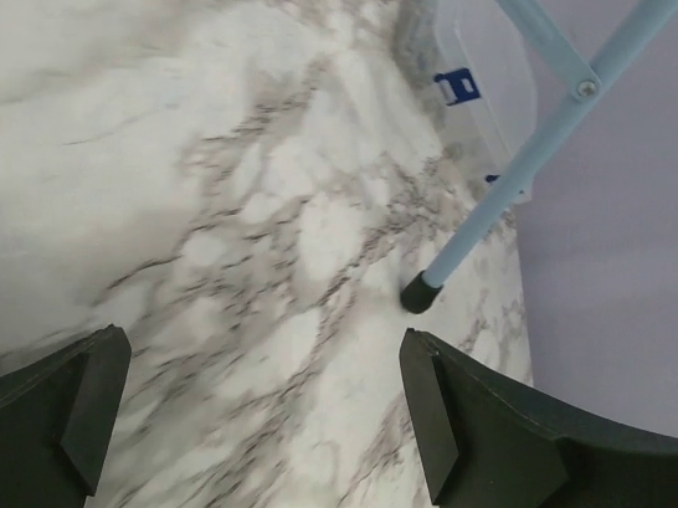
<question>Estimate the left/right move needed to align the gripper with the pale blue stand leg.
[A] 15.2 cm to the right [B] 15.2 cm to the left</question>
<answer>[A] 15.2 cm to the right</answer>
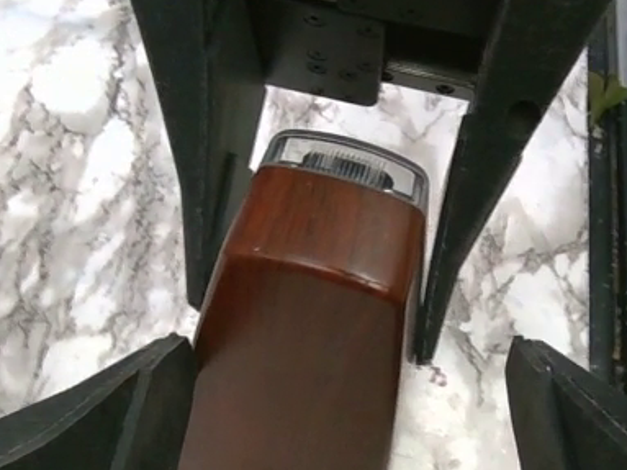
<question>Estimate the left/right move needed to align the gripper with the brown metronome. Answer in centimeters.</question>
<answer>0.9 cm to the left</answer>
